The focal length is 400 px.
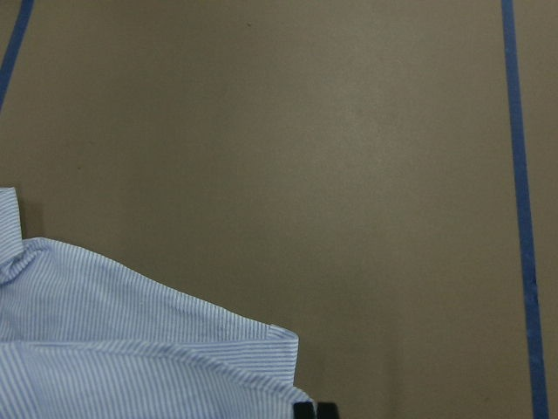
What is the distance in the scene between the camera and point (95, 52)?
0.32 meters

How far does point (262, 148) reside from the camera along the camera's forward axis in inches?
11.79

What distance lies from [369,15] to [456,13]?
7.4 centimetres

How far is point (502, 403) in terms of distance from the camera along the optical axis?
0.25 metres

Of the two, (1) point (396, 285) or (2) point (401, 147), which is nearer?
(1) point (396, 285)

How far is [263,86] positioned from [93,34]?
0.14m

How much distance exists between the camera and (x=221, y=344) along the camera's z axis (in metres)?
0.25

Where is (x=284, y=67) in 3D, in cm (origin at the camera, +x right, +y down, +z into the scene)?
(0.4, -11.1, 32.0)

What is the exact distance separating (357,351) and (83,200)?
0.21 m

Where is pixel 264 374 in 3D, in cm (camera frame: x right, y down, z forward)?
(-0.9, 10.1, 24.7)

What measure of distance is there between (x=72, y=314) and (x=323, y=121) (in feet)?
0.72

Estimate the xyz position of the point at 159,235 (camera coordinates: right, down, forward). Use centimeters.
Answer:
(-8.3, 1.9, 28.0)

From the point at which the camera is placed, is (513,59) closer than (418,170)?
No

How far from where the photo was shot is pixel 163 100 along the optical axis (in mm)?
309

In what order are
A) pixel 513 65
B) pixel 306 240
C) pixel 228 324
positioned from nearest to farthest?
pixel 228 324
pixel 306 240
pixel 513 65

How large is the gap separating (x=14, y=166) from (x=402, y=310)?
0.960 ft

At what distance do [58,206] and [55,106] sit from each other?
81 millimetres

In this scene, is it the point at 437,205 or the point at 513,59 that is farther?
the point at 513,59

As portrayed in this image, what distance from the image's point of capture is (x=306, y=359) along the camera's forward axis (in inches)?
10.21

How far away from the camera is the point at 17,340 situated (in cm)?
25.4

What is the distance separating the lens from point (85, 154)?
0.971 ft

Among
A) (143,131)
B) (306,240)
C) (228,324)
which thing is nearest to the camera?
(228,324)

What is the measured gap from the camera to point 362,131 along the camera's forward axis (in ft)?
1.00
